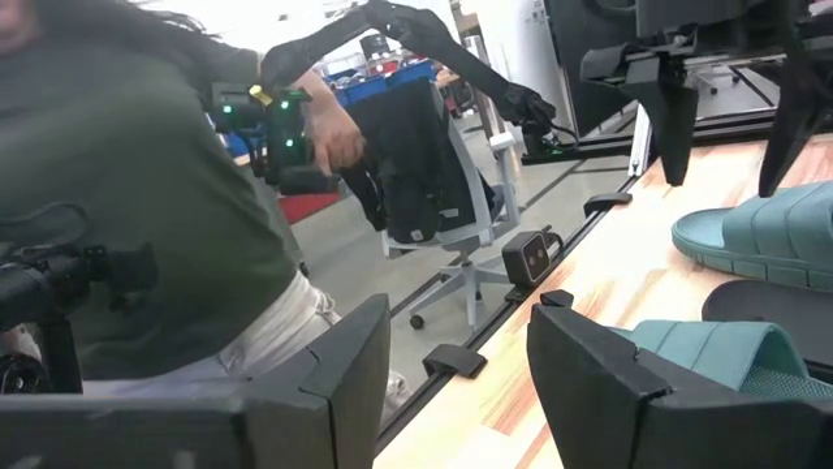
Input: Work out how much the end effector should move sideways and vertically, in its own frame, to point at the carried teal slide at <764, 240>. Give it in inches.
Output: Right by 10.8 in, down by 2.6 in.
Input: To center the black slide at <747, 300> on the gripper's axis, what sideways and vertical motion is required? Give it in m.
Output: Right by 0.259 m, down by 0.112 m.
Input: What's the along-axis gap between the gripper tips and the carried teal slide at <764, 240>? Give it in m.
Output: 0.222 m.
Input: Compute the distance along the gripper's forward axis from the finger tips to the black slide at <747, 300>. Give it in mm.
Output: 204 mm.
